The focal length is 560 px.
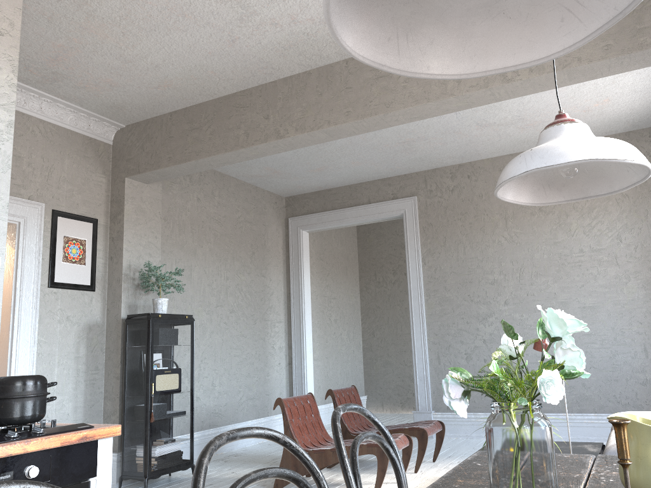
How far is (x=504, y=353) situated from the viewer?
1237 mm

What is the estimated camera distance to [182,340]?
203 inches

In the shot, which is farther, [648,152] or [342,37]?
[648,152]

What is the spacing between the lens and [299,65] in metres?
4.45

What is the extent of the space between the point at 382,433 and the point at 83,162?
4491 mm

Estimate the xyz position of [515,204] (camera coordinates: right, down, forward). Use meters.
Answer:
(1.96, -0.46, 6.67)

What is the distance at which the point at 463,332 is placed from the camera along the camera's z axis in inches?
265

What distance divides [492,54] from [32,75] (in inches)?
182

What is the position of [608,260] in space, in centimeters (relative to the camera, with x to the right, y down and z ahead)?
(281, 18, 612)

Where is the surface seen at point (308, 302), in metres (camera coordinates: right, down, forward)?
(-0.58, 0.82, 7.88)

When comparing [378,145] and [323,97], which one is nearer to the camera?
[323,97]

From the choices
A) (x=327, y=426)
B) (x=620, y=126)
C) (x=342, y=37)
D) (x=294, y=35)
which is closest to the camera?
(x=342, y=37)

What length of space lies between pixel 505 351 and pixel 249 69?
3.80m

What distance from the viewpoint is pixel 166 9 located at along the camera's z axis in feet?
12.0

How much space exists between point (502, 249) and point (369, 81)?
3.19 m

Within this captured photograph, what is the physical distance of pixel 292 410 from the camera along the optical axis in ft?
15.1

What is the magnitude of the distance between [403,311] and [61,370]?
5916mm

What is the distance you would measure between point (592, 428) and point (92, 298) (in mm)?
5163

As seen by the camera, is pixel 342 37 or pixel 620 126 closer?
pixel 342 37

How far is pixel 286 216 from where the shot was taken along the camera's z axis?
8.14 metres

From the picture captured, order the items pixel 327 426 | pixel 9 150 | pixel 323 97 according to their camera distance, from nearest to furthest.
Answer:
pixel 9 150 < pixel 323 97 < pixel 327 426

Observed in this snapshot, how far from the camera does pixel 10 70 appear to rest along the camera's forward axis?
254cm

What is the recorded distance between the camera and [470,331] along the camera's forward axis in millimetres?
6693
